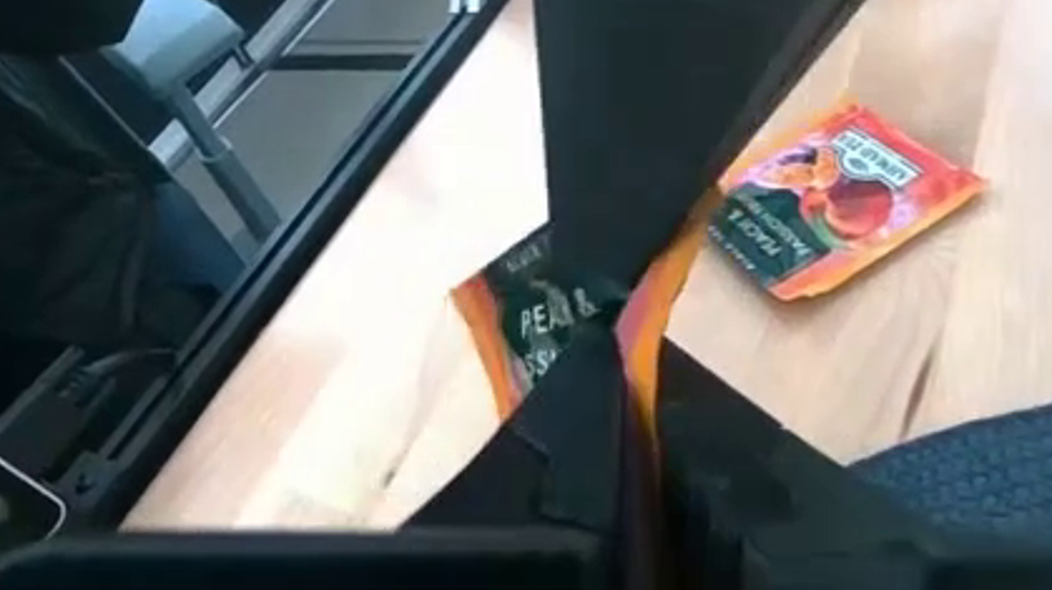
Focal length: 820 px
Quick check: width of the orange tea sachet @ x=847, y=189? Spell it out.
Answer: Seven centimetres.
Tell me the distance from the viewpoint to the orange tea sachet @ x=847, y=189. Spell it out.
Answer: Twenty-six centimetres.
